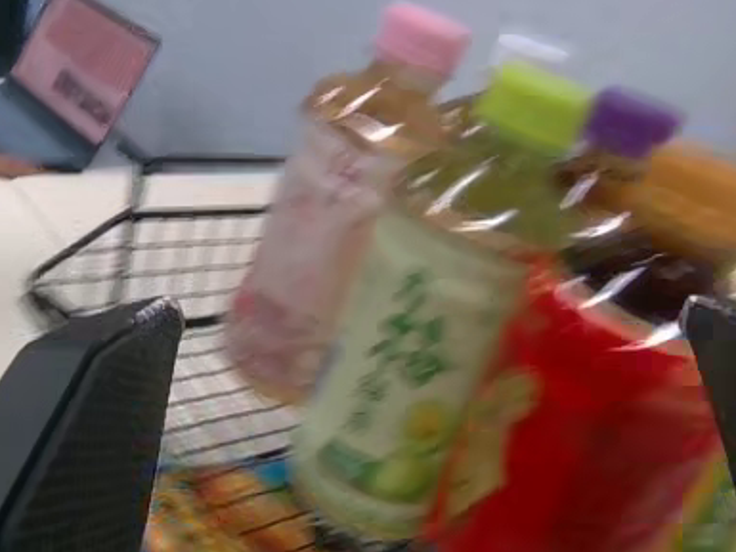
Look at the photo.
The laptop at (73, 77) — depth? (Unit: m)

1.181 metres

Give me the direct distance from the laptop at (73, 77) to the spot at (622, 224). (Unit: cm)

116.6 centimetres

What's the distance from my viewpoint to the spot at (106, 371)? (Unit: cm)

7.6 centimetres

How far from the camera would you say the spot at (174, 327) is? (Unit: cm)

10.0 centimetres

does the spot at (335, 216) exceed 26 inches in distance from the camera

no

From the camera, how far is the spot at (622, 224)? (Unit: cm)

18.8 centimetres

